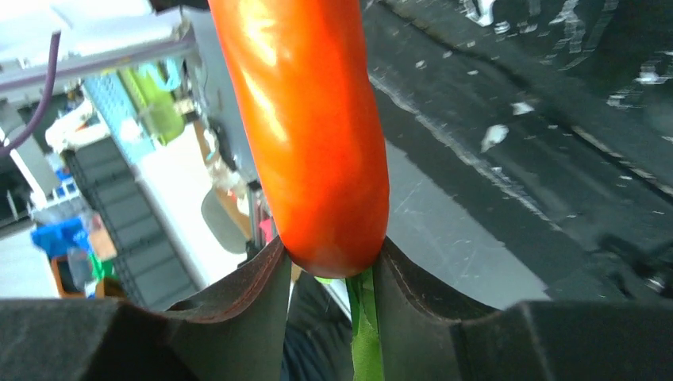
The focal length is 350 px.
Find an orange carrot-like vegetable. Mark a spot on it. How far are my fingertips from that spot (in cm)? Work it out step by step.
Where the fingertips would meet: pixel (332, 238), depth ≈ 14.9 cm
Orange carrot-like vegetable: pixel (290, 40), depth ≈ 7.6 cm
Ahead = object depth − fingertip depth = 7.6 − 14.9 = -7.3 cm
Right of the fingertips ≈ -0.8 cm
Down from the fingertips ≈ -5.3 cm
Distance = √(ahead² + right² + down²) = √((-7.3)² + (-0.8)² + (-5.3)²) = 9.1 cm
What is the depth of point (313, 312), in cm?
111.2
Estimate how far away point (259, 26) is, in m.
0.075
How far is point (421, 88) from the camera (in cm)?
31.2
